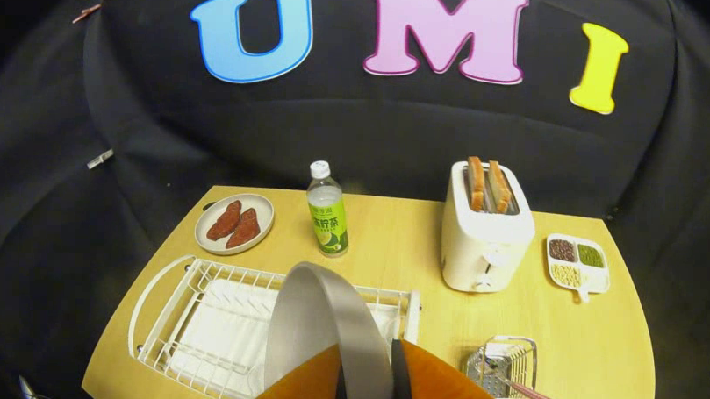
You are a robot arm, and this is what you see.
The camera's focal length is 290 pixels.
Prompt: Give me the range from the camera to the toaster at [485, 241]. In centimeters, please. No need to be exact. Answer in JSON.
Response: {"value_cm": 36}

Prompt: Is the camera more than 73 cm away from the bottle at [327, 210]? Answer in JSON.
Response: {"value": false}

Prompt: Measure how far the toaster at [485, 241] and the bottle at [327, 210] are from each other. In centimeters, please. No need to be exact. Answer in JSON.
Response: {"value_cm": 25}

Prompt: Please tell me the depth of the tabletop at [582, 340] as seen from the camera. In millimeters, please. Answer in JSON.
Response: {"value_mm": 313}

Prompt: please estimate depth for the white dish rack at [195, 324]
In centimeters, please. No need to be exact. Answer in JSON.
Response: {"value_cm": 42}

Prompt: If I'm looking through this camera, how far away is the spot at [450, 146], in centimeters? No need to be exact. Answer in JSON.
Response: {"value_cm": 67}

